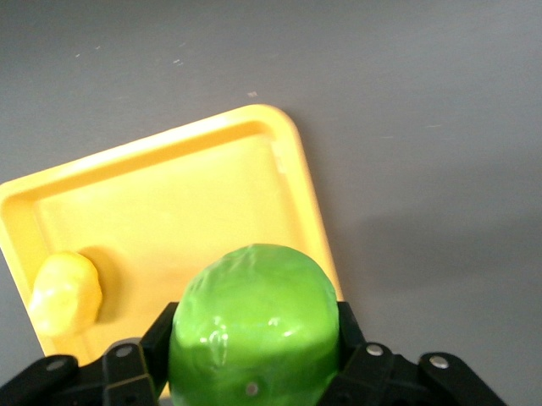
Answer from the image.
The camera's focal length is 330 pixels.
[INFO] the tray located at column 169, row 204 camera distance (centimetres): 33.7
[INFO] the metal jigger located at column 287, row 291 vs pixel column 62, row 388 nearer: No metal jigger visible.
[INFO] lens-to-pixel column 58, row 350 distance (centimetres): 34.7
[INFO] closer one (the apple located at column 253, row 318, pixel column 87, row 19): apple located at column 253, row 318
[INFO] sensor-to-pixel column 32, row 175 distance (centimetres): 31.9
